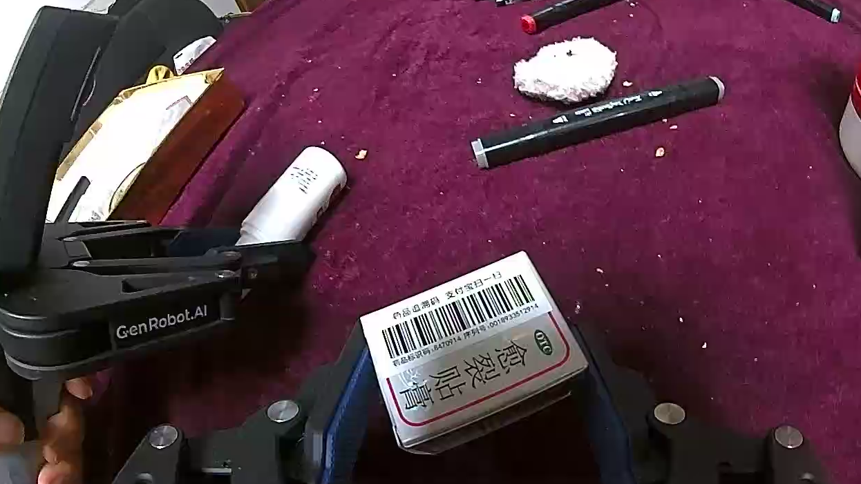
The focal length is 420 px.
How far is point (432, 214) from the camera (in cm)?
20.3
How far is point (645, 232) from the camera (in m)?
0.171
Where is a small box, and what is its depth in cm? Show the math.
Position in the image: (479, 351)
Edges: (381, 392), (563, 317)
Size in the image = sqrt((563 - 381)^2 + (392 - 317)^2) = 197 px
Actual size: about 4.6 cm
Depth = focal length * actual size / size in the image = 420 * 4.6 / 197 = 9.8 cm
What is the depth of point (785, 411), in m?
0.109
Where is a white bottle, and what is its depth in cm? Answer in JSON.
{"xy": [303, 192], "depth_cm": 19.8}
